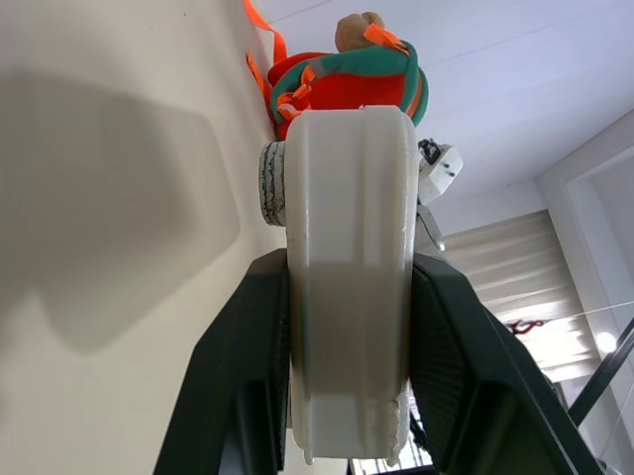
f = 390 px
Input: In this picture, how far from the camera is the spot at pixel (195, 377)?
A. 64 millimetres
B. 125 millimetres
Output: A. 64 millimetres
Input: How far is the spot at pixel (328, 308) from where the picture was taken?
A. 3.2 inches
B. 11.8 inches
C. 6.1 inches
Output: A. 3.2 inches
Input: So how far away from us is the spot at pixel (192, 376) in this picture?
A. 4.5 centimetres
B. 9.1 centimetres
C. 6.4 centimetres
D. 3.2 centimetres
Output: C. 6.4 centimetres
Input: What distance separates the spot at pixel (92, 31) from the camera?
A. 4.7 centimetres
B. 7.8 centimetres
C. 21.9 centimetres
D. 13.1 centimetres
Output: D. 13.1 centimetres
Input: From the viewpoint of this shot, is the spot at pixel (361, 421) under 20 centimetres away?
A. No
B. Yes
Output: B. Yes
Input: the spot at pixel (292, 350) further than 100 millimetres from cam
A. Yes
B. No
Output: B. No
